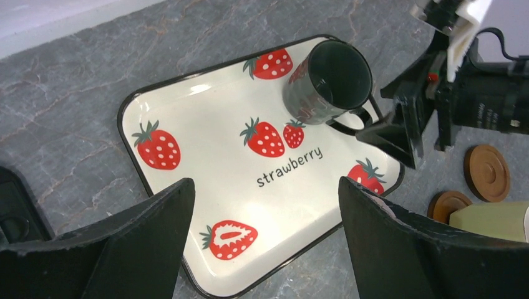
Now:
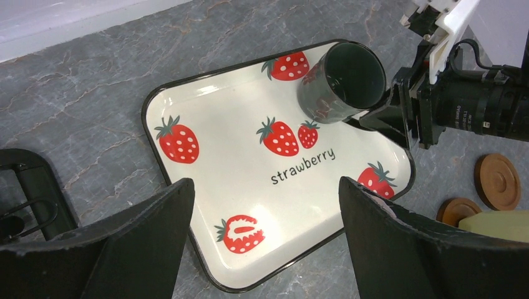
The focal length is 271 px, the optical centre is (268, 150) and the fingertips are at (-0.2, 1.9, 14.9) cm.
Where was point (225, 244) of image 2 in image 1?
[211, 251]
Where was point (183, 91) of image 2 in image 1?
[160, 95]
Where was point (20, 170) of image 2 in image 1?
out of view
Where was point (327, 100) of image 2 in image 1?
[312, 100]
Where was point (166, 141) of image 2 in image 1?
[145, 147]
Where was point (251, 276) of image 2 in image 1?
[238, 282]
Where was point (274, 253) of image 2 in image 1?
[263, 257]
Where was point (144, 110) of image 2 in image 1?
[120, 117]
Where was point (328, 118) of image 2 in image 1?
[313, 118]
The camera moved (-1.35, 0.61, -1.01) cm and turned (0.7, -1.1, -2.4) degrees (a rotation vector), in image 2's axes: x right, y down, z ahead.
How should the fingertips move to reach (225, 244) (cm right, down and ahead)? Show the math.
Match in image 1: (211, 251)
Lens distortion: small, but there's too little parallax to triangulate reliably
Depth ≈ 32.6 cm
Right of the camera = (x − centre x) × depth / focal length = (225 − 268) × 32.6 / 271 = -5.2 cm
Down from the camera = (y − centre y) × depth / focal length = (244 − 150) × 32.6 / 271 = 11.3 cm
Offset = (right, down, depth) − fingertips = (-5.2, 11.3, 32.6) − (-0.2, 1.9, 14.9) = (-5.0, 9.4, 17.7) cm
Would closing now pinch that exact spot? no
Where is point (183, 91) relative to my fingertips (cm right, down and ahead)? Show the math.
Match in image 1: (160, 95)
Lens distortion: small
Corrected for the turn = (160, 95) rotated by (-0.7, 1.1, 2.4) degrees = (169, 95)
Parallax in x = 169 − 183 = -14 px
Pixels from centre = 169 − 268 = -99 px
Depth = (focal length × move right − pixels from centre × move ahead) / parallax = (271 × (-1.35) − (-99) × (-1.01)) / (-14) = (-365.85 − 99.99) / (-14) = -465.84 / (-14) = 33.3 cm
Right of the camera ≈ -10.6 cm
Down from the camera ≈ -7.3 cm
Offset = (right, down, depth) − fingertips = (-10.6, -7.3, 33.3) − (-0.2, 1.9, 14.9) = (-10.4, -9.2, 18.4) cm
Would closing now pinch that exact spot? no
